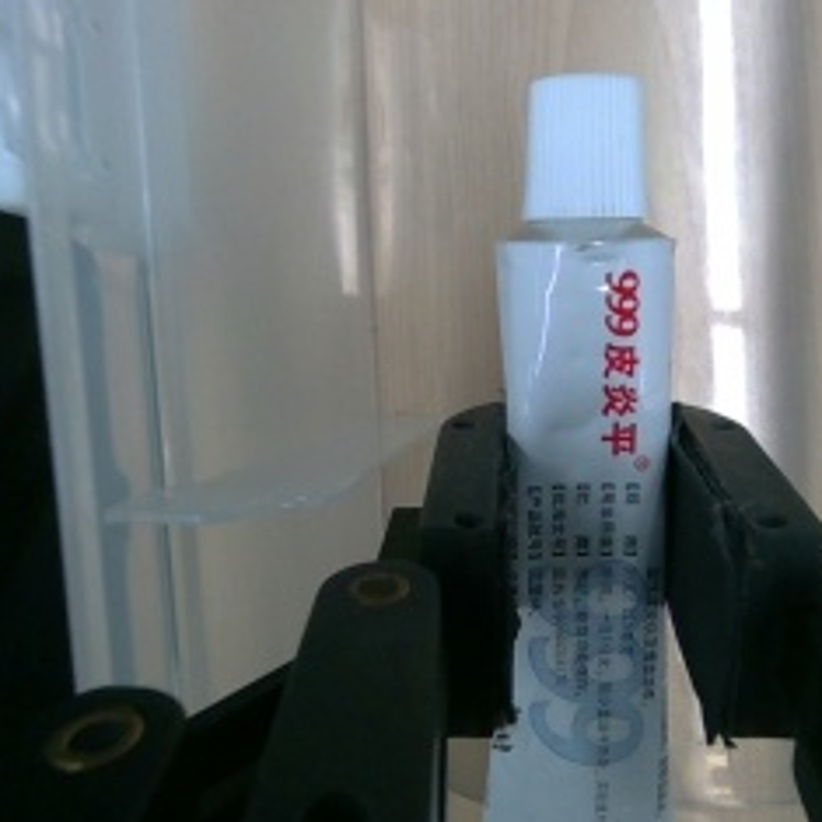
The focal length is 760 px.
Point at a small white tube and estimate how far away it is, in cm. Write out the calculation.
Position in the image: (578, 778)
Edges: (514, 457), (665, 458)
Apparent size = √((665 − 514)² + (458 − 457)²) = 151 px
Physical size ≈ 1.9 cm
Depth = focal length × physical size ÷ apparent size = 760 × 1.9 ÷ 151 = 9.6 cm
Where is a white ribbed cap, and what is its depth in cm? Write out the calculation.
Position in the image: (585, 145)
Edges: (585, 75), (585, 215)
Apparent size = 215 − 75 = 140 px
Physical size ≈ 1.7 cm
Depth = focal length × physical size ÷ apparent size = 760 × 1.7 ÷ 140 = 9.2 cm
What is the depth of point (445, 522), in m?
0.076
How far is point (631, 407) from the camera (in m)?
0.092
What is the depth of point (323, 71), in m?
0.162
